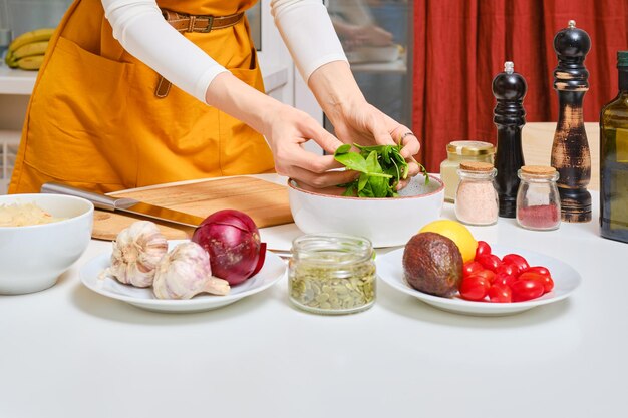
From where the picture was taken, the wooden pepper mill at (x=572, y=124) is about 1.73 m away.
The white ceramic bowl at (x=368, y=212) sits 1.56 m from the camera.
As the crow flies, the kitchen knife at (x=123, y=204) to the point at (x=392, y=223) is 0.38 m.
